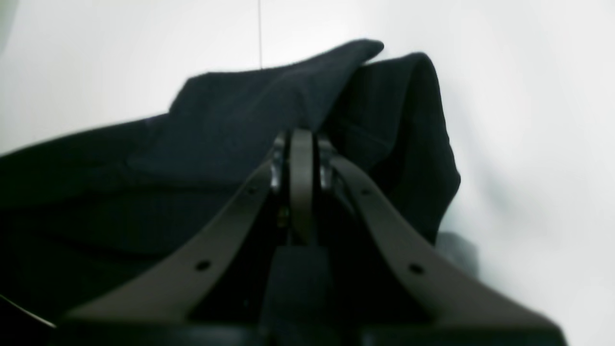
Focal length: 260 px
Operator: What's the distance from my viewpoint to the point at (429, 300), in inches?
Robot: Somewhere near 1.9 in.
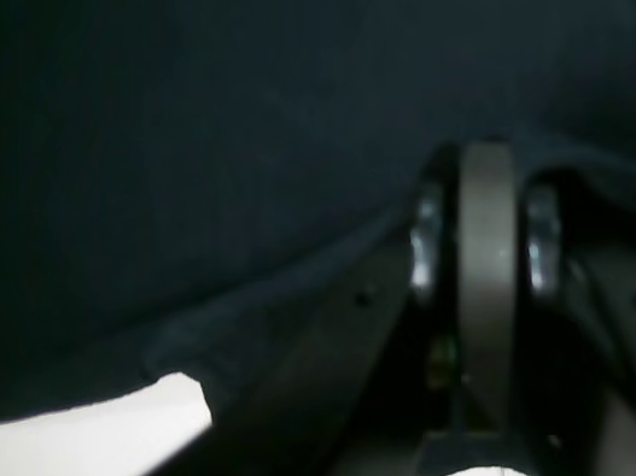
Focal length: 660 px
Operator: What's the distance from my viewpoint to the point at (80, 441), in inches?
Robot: Somewhere near 12.5 in.
